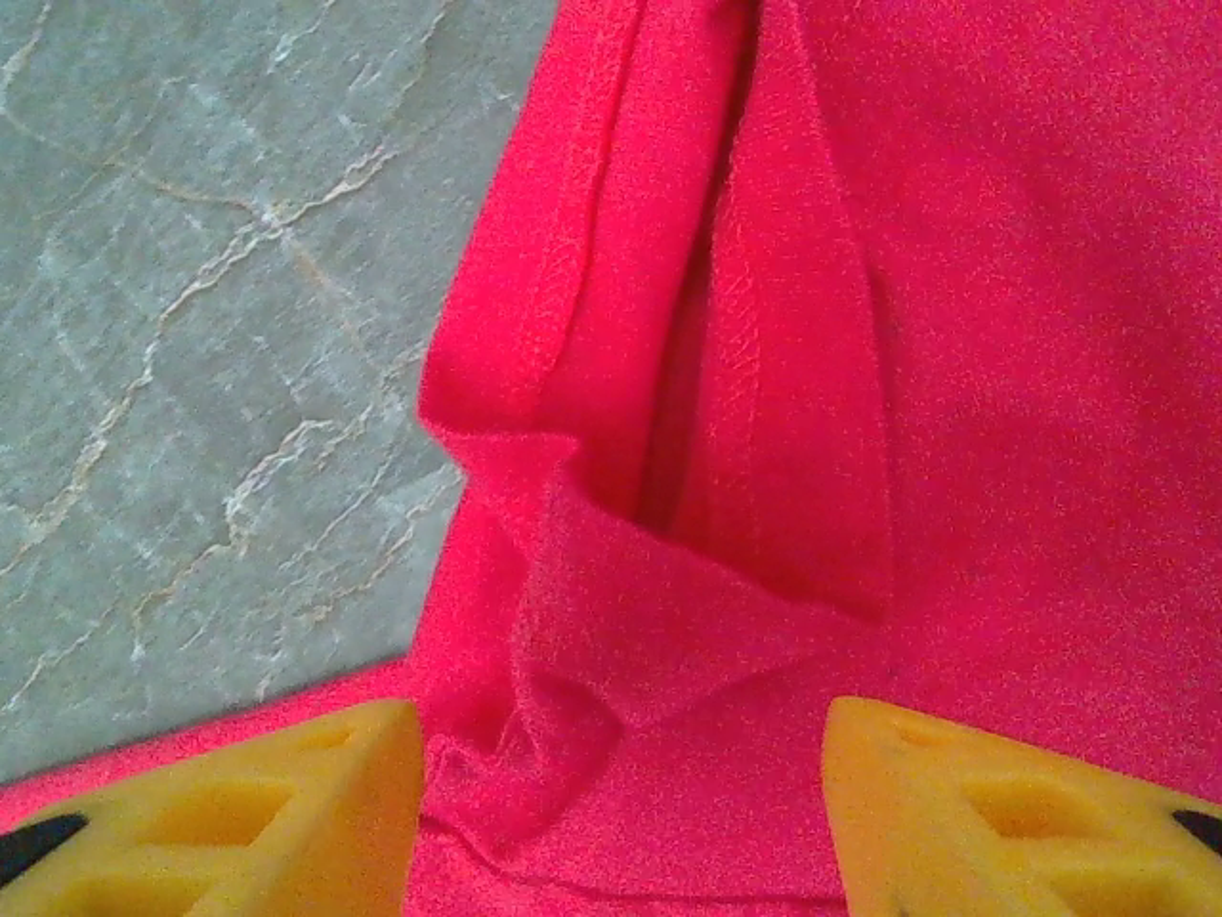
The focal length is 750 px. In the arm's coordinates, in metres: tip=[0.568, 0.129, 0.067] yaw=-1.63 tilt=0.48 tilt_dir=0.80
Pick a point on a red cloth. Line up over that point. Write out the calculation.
Red cloth: pixel (825, 373)
Going straight down, the gripper lands at: (676, 660)
Offset right in the picture ≈ 0.018 m
Offset up in the picture ≈ 0.043 m
Picture right, in the arm's axes = (cos(yaw), sin(yaw)) = (cos(-1.63), sin(-1.63)) = (-0.059, -0.998)
Picture up, in the arm's axes = (-sin(yaw), cos(yaw)) = (0.998, -0.059)
Move = offset right * picture right + offset up * picture up = 0.018 * (-0.059, -0.998) + 0.043 * (0.998, -0.059) = (0.042, -0.021) m
New position = tip + move = (0.568, 0.129) + (0.042, -0.021) = (0.610, 0.108) m
Length of the move = sqrt(0.042^2 + (-0.021)^2) = 0.047 m
Lined up before the move (within 0.02 m)? 0.047 >= 0.02, so no
